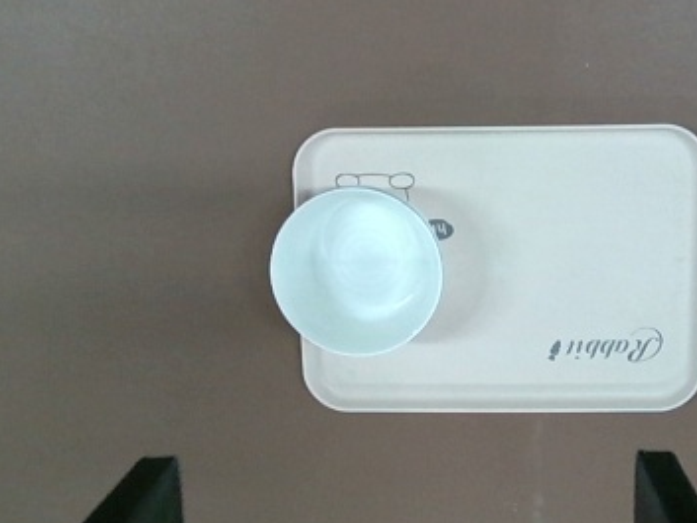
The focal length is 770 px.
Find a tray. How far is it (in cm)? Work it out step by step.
Location: (569, 229)
Endpoints: (500, 128), (503, 411)
Apparent size = √((503 − 500)² + (411 − 128)²) = 283 px
Actual size ≈ 21.9 cm
Depth = focal length × actual size ÷ apparent size = 770 × 21.9 ÷ 283 = 59.6 cm
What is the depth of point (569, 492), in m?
0.604
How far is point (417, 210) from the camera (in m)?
0.574
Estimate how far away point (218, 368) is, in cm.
60.1
